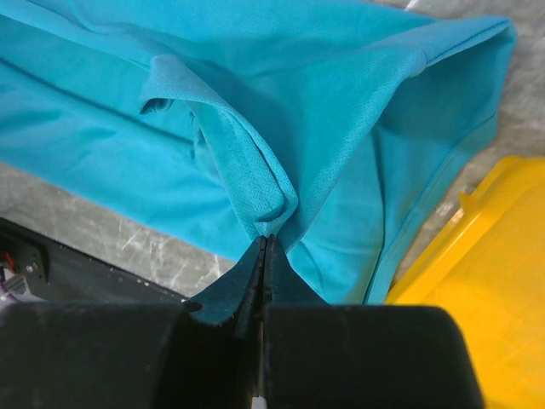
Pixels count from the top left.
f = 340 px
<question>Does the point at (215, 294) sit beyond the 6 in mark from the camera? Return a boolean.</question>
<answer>false</answer>
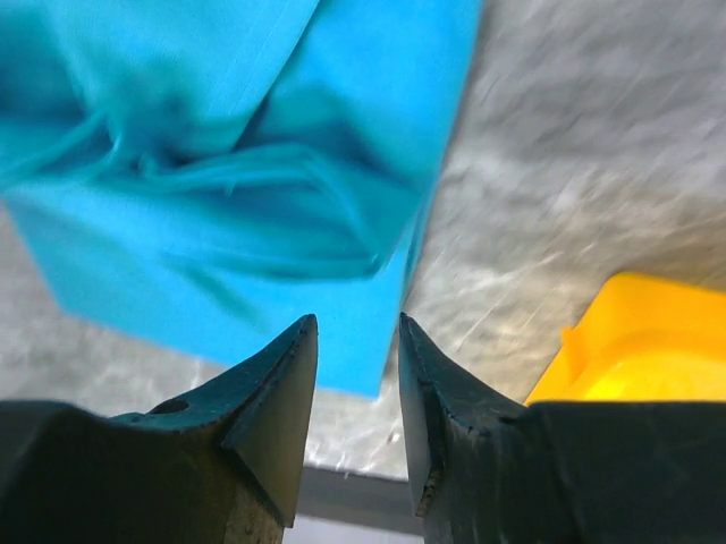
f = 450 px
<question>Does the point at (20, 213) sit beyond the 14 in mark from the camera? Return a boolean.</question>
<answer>false</answer>
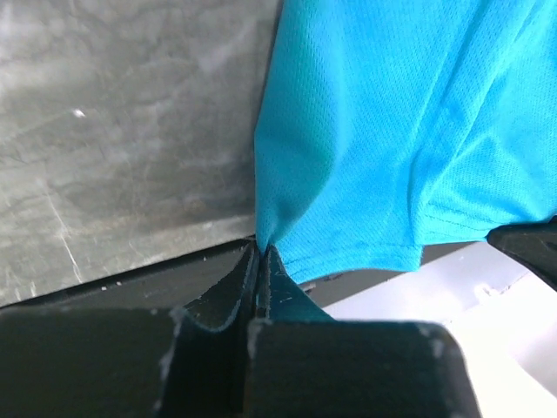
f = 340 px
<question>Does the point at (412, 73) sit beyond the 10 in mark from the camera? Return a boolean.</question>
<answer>false</answer>
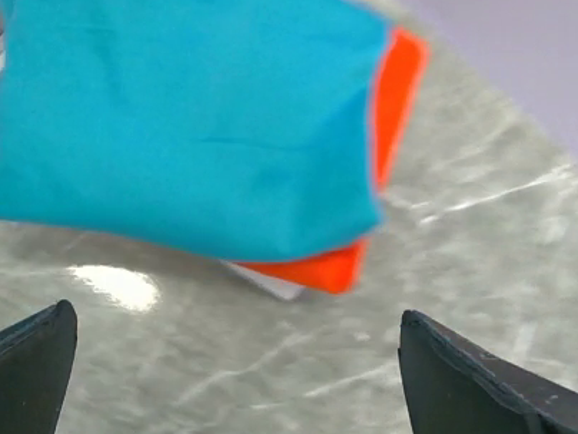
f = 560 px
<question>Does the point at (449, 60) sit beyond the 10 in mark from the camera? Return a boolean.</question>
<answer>true</answer>
